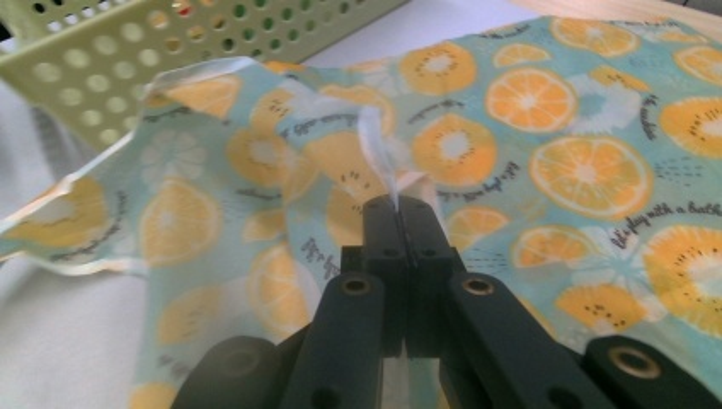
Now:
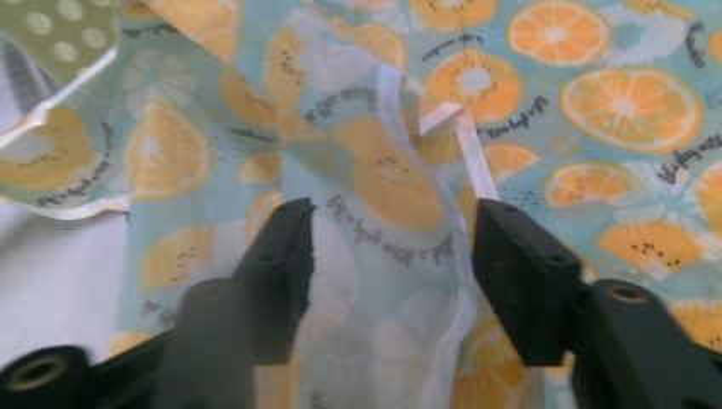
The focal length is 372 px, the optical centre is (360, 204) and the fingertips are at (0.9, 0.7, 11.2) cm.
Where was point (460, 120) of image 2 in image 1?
[424, 186]
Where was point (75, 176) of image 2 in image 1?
[88, 236]
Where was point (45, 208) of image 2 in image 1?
[54, 264]
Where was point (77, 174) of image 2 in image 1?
[89, 235]
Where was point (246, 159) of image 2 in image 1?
[249, 219]
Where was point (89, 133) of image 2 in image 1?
[105, 200]
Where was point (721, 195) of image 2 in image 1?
[664, 260]
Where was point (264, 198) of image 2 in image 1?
[265, 255]
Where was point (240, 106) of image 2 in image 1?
[245, 168]
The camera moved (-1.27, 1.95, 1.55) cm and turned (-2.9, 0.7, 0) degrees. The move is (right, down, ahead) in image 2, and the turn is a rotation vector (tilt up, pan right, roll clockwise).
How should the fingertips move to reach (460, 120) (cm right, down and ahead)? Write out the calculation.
Match in image 1: (424, 186)
Lens distortion: small
With the camera's turn undone = (424, 186) rotated by (2.9, -0.7, 0) degrees = (420, 167)
Shift in y = 167 - 120 = 47 px
Pixels from centre = 167 - 204 = -37 px
Depth = (focal length · move down - pixels from centre · move ahead) / shift = (372 · 1.95 - (-37) · 1.55) / 47 = (725.4 - (-57.35)) / 47 = 782.75 / 47 = 16.7 cm
Right of the camera = (x - centre x) · depth / focal length = (460 - 360) · 16.7 / 372 = 4.5 cm
Down from the camera = (y - centre y) · depth / focal length = (120 - 204) · 16.7 / 372 = -3.8 cm
From the fingertips = (right, down, depth) - fingertips = (4.5, -3.8, 16.7) - (0.9, 0.7, 11.2) = (3.6, -4.5, 5.5) cm
Is that point where the fingertips would close? no
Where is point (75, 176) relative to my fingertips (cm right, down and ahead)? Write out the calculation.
Match in image 1: (88, 236)
Lens distortion: small
With the camera's turn undone = (88, 236) rotated by (2.9, -0.7, 0) degrees = (82, 217)
Shift in y = 217 - 176 = 41 px
Pixels from centre = 217 - 204 = 13 px
Depth = (focal length · move down - pixels from centre · move ahead) / shift = (372 · 1.95 - 13 · 1.55) / 41 = (725.4 - 20.15) / 41 = 705.25 / 41 = 17.2 cm
Right of the camera = (x - centre x) · depth / focal length = (75 - 360) · 17.2 / 372 = -13.2 cm
Down from the camera = (y - centre y) · depth / focal length = (176 - 204) · 17.2 / 372 = -1.3 cm
From the fingertips = (right, down, depth) - fingertips = (-13.2, -1.3, 17.2) - (0.9, 0.7, 11.2) = (-14.1, -2.0, 6.0) cm
Is that point where the fingertips would close? no
